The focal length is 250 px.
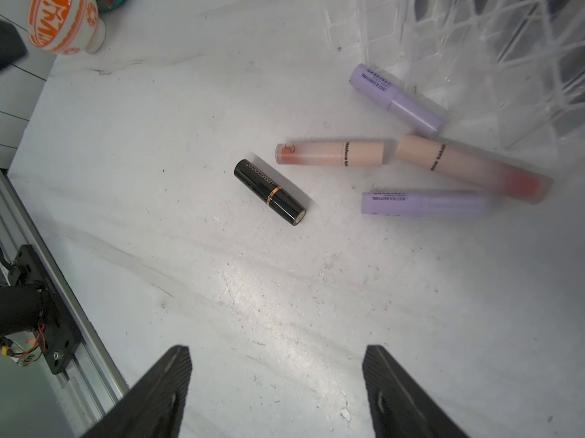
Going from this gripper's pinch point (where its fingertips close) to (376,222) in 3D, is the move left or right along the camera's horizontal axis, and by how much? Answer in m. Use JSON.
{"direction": "right", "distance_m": 0.074}

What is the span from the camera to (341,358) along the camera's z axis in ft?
0.689

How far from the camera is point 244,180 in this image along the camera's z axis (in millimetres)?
233

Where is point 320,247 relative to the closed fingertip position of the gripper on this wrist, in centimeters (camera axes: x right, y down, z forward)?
(3.0, -2.7, 12.7)

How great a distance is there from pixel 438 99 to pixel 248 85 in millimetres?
179

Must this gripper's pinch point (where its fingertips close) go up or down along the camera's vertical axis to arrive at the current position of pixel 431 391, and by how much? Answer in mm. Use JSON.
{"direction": "down", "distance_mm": 68}

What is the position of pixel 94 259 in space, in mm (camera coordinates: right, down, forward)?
(-277, 53, 324)

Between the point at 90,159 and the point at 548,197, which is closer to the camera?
the point at 548,197

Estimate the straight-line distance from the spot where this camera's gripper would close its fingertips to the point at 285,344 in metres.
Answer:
0.143

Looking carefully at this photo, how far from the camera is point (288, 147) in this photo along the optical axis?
222 mm

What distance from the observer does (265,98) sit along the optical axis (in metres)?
0.252

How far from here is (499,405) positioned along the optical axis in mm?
175

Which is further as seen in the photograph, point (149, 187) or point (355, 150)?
point (149, 187)

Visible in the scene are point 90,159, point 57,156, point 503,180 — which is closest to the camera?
point 503,180

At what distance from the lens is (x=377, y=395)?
87 millimetres

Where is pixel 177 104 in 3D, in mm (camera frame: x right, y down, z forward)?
(-143, -132, 293)

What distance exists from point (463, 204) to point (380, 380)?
14.7cm

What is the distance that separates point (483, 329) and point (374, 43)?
22.8 centimetres

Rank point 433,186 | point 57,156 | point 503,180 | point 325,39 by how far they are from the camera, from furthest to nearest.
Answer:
point 57,156 → point 325,39 → point 433,186 → point 503,180

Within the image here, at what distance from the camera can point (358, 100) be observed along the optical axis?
221mm

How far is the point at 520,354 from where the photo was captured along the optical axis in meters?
0.174

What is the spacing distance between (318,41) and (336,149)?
0.361ft

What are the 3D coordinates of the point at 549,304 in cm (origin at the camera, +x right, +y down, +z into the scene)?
(16.6, 5.2, 17.2)

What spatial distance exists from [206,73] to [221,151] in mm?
93

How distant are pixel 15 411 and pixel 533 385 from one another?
0.656m

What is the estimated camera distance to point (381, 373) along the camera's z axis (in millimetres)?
85
